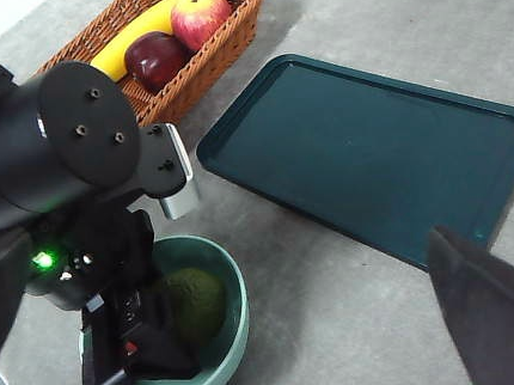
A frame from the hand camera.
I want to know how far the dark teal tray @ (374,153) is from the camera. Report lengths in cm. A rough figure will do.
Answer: It's roughly 46 cm from the lens.
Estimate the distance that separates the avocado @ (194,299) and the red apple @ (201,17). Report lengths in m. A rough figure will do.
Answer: That's roughly 0.31 m.
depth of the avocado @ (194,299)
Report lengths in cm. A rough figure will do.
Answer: It's roughly 37 cm from the lens.
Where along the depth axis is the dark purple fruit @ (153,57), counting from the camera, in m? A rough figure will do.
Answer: About 0.57 m.
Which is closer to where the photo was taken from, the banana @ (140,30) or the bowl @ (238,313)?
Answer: The bowl.
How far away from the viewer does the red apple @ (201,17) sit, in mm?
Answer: Approximately 572 mm.
